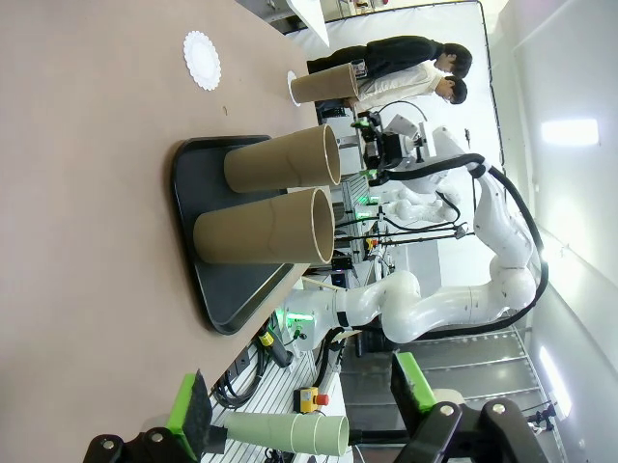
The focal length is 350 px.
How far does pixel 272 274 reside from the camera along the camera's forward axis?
0.64 metres

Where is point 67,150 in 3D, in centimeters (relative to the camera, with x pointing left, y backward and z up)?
(20.0, -24.4, 7.5)

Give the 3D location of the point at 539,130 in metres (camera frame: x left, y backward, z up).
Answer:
(-2.880, -3.441, 1.319)

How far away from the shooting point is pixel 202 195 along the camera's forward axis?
0.44m

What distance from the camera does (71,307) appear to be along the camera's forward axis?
0.24m

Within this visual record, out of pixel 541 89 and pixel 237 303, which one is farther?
pixel 541 89

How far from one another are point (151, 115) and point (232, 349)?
1.095ft

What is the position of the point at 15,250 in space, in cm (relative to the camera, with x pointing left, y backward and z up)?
(21.0, -19.5, -0.8)

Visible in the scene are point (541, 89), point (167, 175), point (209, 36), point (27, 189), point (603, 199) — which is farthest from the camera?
point (541, 89)

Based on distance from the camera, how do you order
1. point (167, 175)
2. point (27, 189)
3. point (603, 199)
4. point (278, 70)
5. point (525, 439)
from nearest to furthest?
point (525, 439), point (27, 189), point (167, 175), point (278, 70), point (603, 199)

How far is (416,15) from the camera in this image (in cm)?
275.4

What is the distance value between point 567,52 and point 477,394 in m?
3.96

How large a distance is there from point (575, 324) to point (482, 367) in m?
1.29

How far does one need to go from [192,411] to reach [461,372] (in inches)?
175.46

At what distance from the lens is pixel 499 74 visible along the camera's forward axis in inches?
144.25

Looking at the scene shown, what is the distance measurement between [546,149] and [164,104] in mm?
4388

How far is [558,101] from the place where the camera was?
290.2cm

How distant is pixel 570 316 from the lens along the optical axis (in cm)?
306.5

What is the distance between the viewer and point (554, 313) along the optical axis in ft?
11.16

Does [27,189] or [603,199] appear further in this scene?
[603,199]

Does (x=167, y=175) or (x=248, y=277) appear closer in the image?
(x=167, y=175)

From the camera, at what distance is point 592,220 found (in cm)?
265.1

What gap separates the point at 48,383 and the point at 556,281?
4.53m
